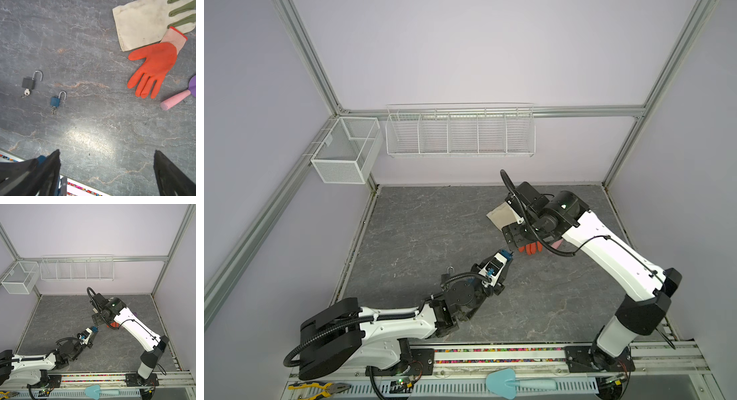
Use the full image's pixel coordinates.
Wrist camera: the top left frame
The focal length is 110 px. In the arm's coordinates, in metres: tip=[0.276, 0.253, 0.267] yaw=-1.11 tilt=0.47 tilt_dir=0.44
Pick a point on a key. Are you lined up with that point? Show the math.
Key: at (26, 92)
Going straight down, the gripper lands at: (104, 111)
Offset right in the image ≈ -0.242 m
Offset up in the image ≈ 0.057 m
Image right, in the arm's axes = (cos(yaw), sin(yaw)) = (cos(-1.11), sin(-1.11)) = (0.445, -0.896)
Image up, in the arm's axes = (-sin(yaw), cos(yaw)) = (0.896, 0.445)
Move = offset right × image right + offset up × image up = -0.242 × (0.445, -0.896) + 0.057 × (0.896, 0.445) = (-0.057, 0.242) m
Goal = tip + move = (0.276, 0.253) + (-0.057, 0.242) = (0.219, 0.495) m
Distance to move = √((-0.057)² + 0.242²) = 0.249 m
Lined up (within 0.02 m)? 0.249 ≥ 0.02, so no
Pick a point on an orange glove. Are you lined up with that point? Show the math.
Orange glove: at (154, 68)
Going straight down, the gripper lands at: (104, 111)
Offset right in the image ≈ 0.149 m
Offset up in the image ≈ 0.127 m
Image right, in the arm's axes = (cos(yaw), sin(yaw)) = (cos(-1.11), sin(-1.11)) = (0.445, -0.896)
Image up, in the arm's axes = (-sin(yaw), cos(yaw)) = (0.896, 0.445)
Move = offset right × image right + offset up × image up = 0.149 × (0.445, -0.896) + 0.127 × (0.896, 0.445) = (0.180, -0.077) m
Goal = tip + move = (0.276, 0.253) + (0.180, -0.077) = (0.456, 0.176) m
Distance to move = √(0.180² + (-0.077)²) = 0.196 m
Lined up (within 0.02 m)? 0.196 ≥ 0.02, so no
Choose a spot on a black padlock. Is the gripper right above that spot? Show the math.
Black padlock: at (28, 83)
Going straight down, the gripper lands at: (104, 111)
Offset right in the image ≈ -0.235 m
Offset up in the image ≈ 0.085 m
Image right, in the arm's axes = (cos(yaw), sin(yaw)) = (cos(-1.11), sin(-1.11)) = (0.445, -0.896)
Image up, in the arm's axes = (-sin(yaw), cos(yaw)) = (0.896, 0.445)
Move = offset right × image right + offset up × image up = -0.235 × (0.445, -0.896) + 0.085 × (0.896, 0.445) = (-0.028, 0.248) m
Goal = tip + move = (0.276, 0.253) + (-0.028, 0.248) = (0.248, 0.501) m
Distance to move = √((-0.028)² + 0.248²) = 0.250 m
Lined up (within 0.02 m)? 0.250 ≥ 0.02, so no
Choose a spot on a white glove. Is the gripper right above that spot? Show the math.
White glove: at (139, 25)
Going straight down, the gripper lands at: (104, 111)
Offset right in the image ≈ 0.108 m
Offset up in the image ≈ 0.252 m
Image right, in the arm's axes = (cos(yaw), sin(yaw)) = (cos(-1.11), sin(-1.11)) = (0.445, -0.896)
Image up, in the arm's axes = (-sin(yaw), cos(yaw)) = (0.896, 0.445)
Move = offset right × image right + offset up × image up = 0.108 × (0.445, -0.896) + 0.252 × (0.896, 0.445) = (0.274, 0.015) m
Goal = tip + move = (0.276, 0.253) + (0.274, 0.015) = (0.550, 0.268) m
Distance to move = √(0.274² + 0.015²) = 0.274 m
Lined up (within 0.02 m)? 0.274 ≥ 0.02, so no
